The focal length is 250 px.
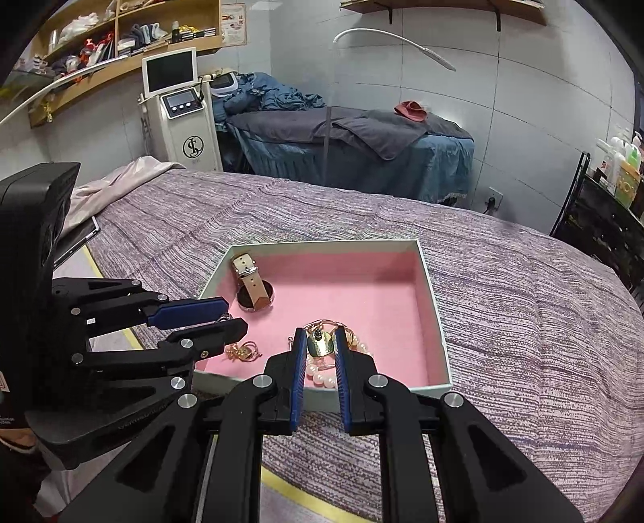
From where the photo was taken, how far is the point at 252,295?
0.743 feet

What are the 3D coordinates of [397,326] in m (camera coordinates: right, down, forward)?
(0.069, 0.050, 0.214)

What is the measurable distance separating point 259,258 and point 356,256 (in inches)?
4.07

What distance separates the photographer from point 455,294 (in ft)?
0.756

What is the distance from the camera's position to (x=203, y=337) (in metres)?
0.127

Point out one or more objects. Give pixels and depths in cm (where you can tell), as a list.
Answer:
- small gold disc [320,346]: 12.0 cm
- tablet [77,241]
- pearl bracelet [322,376]

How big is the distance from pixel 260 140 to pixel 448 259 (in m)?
1.349

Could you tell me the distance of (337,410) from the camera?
0.519 feet

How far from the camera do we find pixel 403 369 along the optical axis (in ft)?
0.593

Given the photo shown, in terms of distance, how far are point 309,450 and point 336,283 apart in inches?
6.65

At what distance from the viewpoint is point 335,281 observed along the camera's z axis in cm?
26.4

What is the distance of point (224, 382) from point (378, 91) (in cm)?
172.5

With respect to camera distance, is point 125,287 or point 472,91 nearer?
point 125,287

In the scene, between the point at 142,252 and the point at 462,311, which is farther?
the point at 142,252

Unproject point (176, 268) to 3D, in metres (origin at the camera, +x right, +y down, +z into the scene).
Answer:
(-0.198, -0.003, 0.296)

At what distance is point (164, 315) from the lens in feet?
0.434

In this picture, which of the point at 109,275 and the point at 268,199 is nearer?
the point at 109,275

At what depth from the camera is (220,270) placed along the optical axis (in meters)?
0.236
